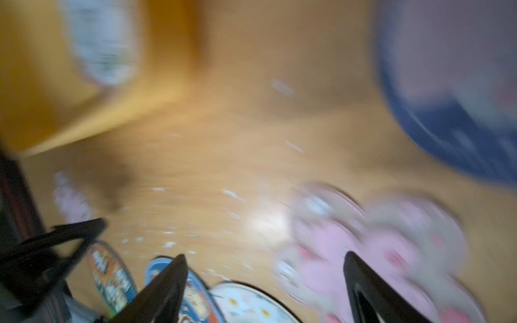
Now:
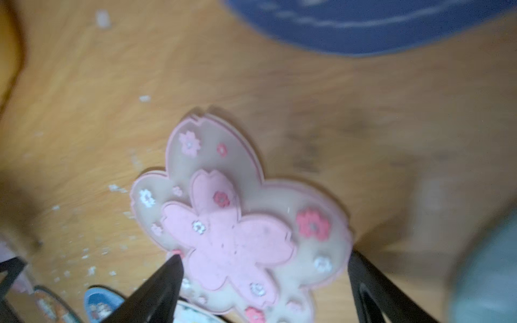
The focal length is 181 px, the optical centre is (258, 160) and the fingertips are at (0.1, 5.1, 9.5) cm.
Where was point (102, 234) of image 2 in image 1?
[198, 221]
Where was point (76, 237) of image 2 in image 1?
[168, 216]
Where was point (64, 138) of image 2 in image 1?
[198, 145]
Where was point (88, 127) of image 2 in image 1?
[228, 146]
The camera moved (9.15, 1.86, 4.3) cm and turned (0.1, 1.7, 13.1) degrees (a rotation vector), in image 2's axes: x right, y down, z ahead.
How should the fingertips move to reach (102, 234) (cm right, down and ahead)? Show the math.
Same point in image 1: (198, 221)
Lens distortion: small
Without the rotation = (198, 221) rotated by (-0.1, -1.7, -13.1) degrees = (208, 235)
Shift in x = 208 - 102 = 106 px
Pixels from centre = 208 - 258 = -50 px
Depth = (focal length × move right - pixels from centre × move ahead) / shift = (181 × 9.15 - (-50) × 4.3) / 106 = (1656.15 - (-215)) / 106 = 1871.15 / 106 = 17.7 cm
Right of the camera ≈ -15.3 cm
Down from the camera ≈ 6.7 cm
Offset = (right, down, depth) - fingertips = (-15.3, 6.7, 17.7) - (0.1, 5.1, 9.5) = (-15.4, 1.6, 8.2) cm
Would closing now pinch that exact spot? no
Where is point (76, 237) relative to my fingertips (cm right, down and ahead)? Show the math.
Same point in image 1: (168, 216)
Lens distortion: small
Without the rotation = (168, 216) rotated by (-0.1, -1.7, -13.1) degrees = (177, 237)
Shift in x = 177 - 76 = 101 px
Pixels from centre = 177 - 258 = -81 px
Depth = (focal length × move right - pixels from centre × move ahead) / shift = (181 × 9.15 - (-81) × 4.3) / 101 = (1656.15 - (-348.3)) / 101 = 2004.45 / 101 = 19.8 cm
Right of the camera ≈ -20.0 cm
Down from the camera ≈ 7.9 cm
Offset = (right, down, depth) - fingertips = (-20.0, 7.9, 19.8) - (0.1, 5.1, 9.5) = (-20.1, 2.8, 10.3) cm
Would closing now pinch that exact spot? no
